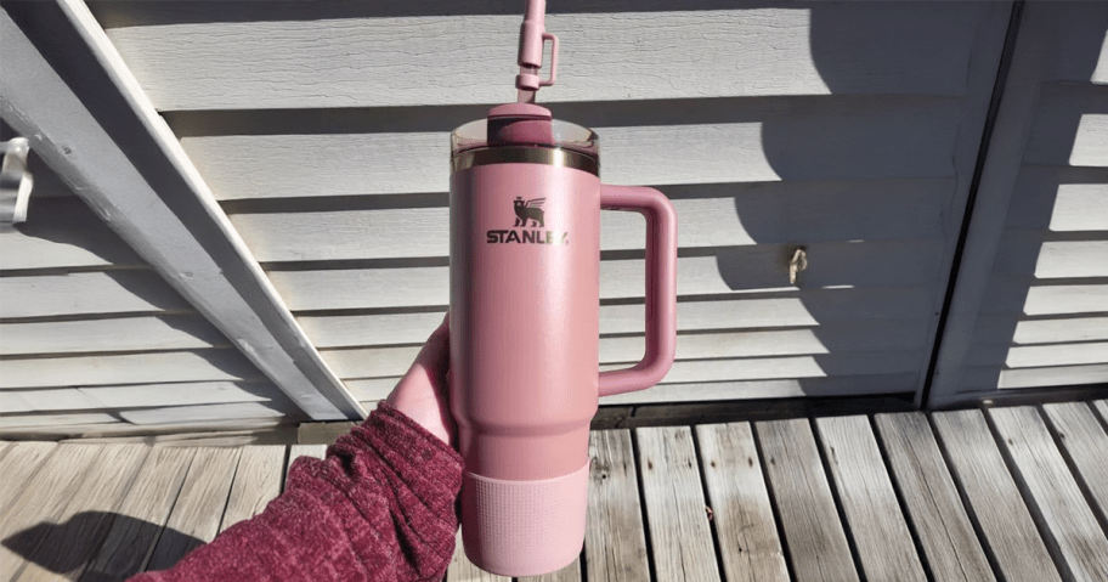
The tumbler lid lies at roughly 40.1 cm from the camera.
The surface at x=843, y=47 lies at a distance from the stainless steel rim near x=525, y=158 of about 32.2 cm.
From the tumbler lid near x=524, y=131 to the tumbler handle near x=654, y=287 it is 13.4 cm.
From where the picture was taken, the tumbler handle is about 46.1 cm away.
The range from the camera to the pink tumbler near x=537, y=329 is 41.0 cm.
Of the surface at x=699, y=9 and the stainless steel rim, the one in front from the camera's view is the stainless steel rim.
